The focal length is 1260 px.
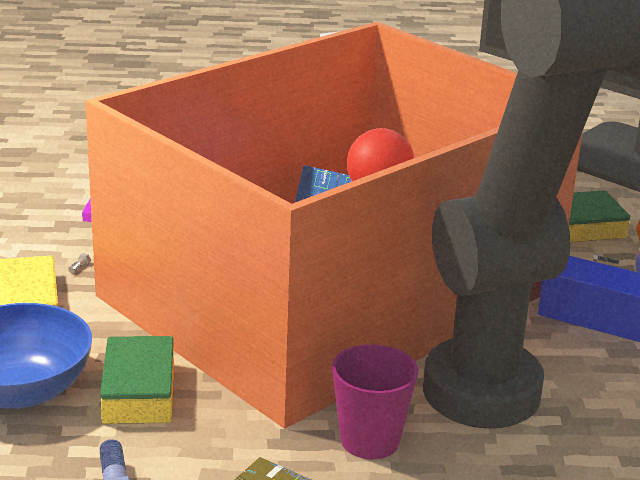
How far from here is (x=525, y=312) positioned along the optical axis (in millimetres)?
1129

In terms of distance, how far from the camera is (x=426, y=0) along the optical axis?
226.9 centimetres

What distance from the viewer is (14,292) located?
1.271 metres

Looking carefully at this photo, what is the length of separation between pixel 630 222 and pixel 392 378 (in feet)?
1.731

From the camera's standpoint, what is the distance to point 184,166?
1.125 metres

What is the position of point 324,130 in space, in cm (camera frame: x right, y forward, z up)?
(0.5, 145.8, 12.7)

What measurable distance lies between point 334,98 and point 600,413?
0.491m

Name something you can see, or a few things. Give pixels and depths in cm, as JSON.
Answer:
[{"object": "bolt", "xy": [112, 460], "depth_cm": 104.7}, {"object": "cup", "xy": [369, 410], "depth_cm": 106.5}]

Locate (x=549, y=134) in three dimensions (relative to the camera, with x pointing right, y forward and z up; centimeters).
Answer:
(17.9, 98.4, 8.2)

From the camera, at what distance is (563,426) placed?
115.2 centimetres

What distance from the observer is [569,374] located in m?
1.227

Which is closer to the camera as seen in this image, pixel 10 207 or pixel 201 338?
pixel 201 338

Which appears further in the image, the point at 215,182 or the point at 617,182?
the point at 617,182

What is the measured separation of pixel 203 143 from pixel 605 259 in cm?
47.2

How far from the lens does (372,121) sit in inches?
59.38

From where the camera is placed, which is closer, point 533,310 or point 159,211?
point 159,211

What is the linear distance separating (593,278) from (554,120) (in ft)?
1.169

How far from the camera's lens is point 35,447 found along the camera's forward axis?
1.096 metres
